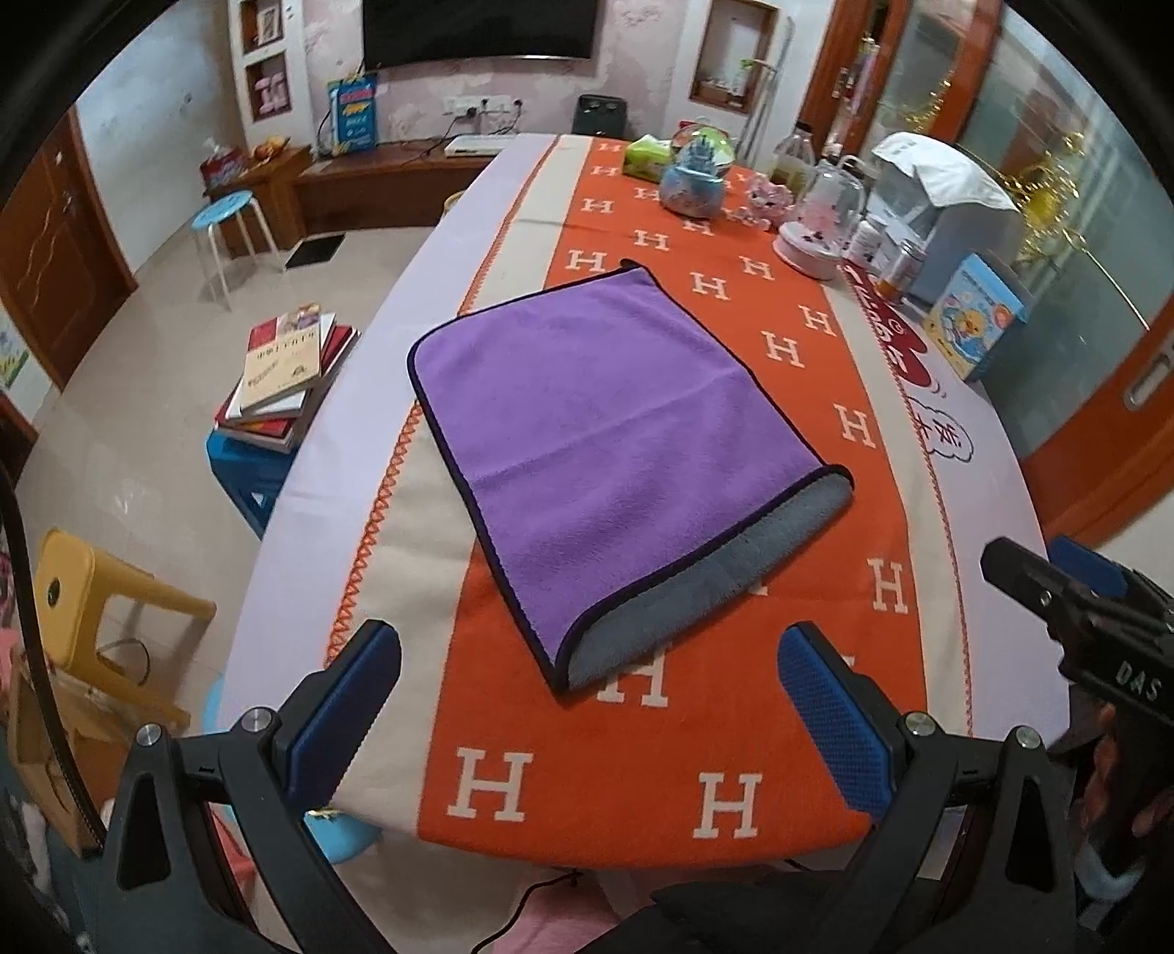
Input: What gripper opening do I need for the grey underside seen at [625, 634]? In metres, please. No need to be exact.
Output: 0.03 m
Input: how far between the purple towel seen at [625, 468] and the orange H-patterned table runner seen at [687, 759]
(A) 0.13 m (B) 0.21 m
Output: B
